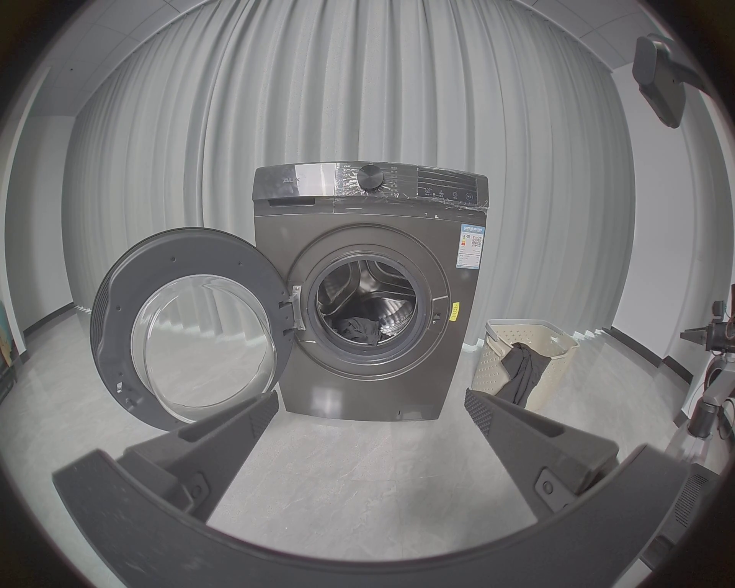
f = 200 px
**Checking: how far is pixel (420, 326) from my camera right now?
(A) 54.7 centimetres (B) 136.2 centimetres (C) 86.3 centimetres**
(A) 54.7 centimetres

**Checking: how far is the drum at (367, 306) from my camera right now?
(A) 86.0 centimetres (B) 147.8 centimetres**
(A) 86.0 centimetres

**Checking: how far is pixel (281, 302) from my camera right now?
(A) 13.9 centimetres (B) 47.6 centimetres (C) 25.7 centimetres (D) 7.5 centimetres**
(B) 47.6 centimetres

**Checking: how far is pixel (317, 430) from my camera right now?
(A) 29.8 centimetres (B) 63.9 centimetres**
(B) 63.9 centimetres

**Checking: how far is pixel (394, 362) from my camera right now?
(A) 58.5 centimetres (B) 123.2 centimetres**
(A) 58.5 centimetres

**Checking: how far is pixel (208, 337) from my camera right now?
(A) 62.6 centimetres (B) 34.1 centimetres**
(B) 34.1 centimetres

